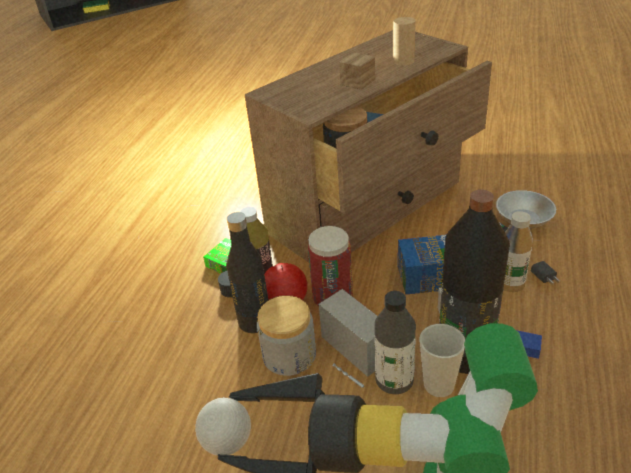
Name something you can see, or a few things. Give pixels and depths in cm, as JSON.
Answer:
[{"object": "plug", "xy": [544, 272], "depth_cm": 113.0}, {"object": "block", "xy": [349, 329], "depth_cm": 97.6}, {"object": "bowl", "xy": [528, 204], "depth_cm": 130.3}, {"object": "bottle", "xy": [245, 274], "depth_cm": 100.4}]

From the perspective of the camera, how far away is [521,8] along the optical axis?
223.0 cm

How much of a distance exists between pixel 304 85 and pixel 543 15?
140.8 centimetres

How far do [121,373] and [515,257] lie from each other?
27.29 inches

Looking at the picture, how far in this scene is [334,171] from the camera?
103.4cm

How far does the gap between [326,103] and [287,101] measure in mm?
70

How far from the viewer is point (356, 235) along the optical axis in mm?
1211

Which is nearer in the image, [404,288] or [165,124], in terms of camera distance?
[404,288]

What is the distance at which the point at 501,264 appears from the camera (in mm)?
862

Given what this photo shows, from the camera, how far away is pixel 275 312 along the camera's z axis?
984 mm

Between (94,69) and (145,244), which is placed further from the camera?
(94,69)

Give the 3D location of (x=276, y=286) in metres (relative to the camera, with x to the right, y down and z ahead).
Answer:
(-0.068, 0.087, 1.083)

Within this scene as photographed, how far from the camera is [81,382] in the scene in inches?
40.53

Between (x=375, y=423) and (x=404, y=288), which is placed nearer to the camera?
(x=375, y=423)

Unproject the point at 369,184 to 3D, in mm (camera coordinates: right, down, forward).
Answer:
(94, -90, 1077)

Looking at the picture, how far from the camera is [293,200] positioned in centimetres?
115.6

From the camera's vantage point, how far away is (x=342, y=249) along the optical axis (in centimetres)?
103.9

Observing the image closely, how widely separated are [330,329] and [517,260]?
1.128 ft
